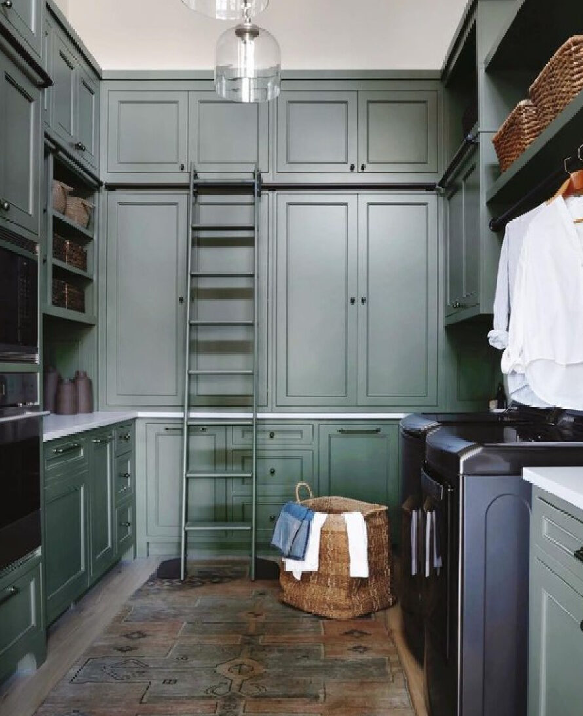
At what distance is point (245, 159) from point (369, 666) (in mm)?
2695

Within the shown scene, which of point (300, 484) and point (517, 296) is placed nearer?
point (517, 296)

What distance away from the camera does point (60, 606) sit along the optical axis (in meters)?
2.56

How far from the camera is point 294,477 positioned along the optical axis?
3.54 metres

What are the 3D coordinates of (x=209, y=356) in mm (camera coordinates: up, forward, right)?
(11, 3639, -482)

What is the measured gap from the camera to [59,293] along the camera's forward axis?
3190mm

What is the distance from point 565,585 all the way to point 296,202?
2.72 m

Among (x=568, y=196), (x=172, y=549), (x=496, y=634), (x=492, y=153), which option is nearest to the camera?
(x=496, y=634)

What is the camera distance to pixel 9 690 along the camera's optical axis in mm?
2121

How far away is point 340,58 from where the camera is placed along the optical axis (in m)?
3.91

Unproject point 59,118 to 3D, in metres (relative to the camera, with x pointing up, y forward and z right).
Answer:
(1.18, 3.05, -1.14)

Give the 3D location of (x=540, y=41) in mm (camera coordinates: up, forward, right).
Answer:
(1282, 2534, 1007)

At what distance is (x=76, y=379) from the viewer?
3479mm

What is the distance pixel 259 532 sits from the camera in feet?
11.6

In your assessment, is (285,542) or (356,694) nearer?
(356,694)

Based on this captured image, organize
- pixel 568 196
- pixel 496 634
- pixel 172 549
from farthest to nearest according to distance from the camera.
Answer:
1. pixel 172 549
2. pixel 568 196
3. pixel 496 634

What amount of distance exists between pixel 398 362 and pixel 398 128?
4.44 feet

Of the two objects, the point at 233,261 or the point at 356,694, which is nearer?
the point at 356,694

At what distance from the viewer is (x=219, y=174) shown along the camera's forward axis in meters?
3.62

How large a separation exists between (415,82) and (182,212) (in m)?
1.54

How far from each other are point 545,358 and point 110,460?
2.15 metres

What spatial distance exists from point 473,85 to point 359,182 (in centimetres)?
86

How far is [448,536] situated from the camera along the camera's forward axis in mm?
1779
